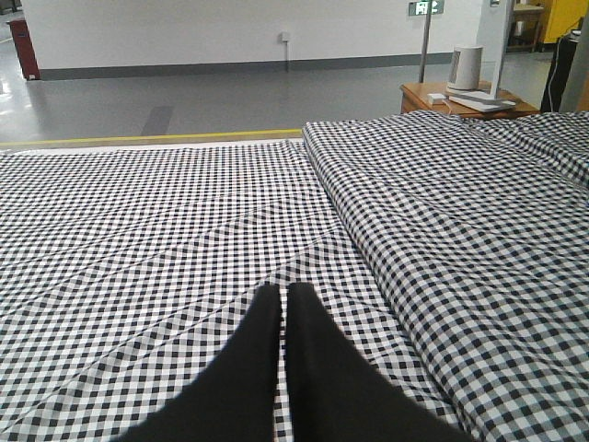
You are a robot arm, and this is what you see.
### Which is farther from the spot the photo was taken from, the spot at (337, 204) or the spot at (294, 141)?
the spot at (294, 141)

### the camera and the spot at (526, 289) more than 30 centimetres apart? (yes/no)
yes

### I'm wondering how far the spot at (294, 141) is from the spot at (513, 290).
95.6 centimetres

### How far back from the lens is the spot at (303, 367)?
8.1 centimetres

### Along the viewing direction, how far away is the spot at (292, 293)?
10.9 centimetres

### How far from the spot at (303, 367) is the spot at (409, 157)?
114.0 centimetres

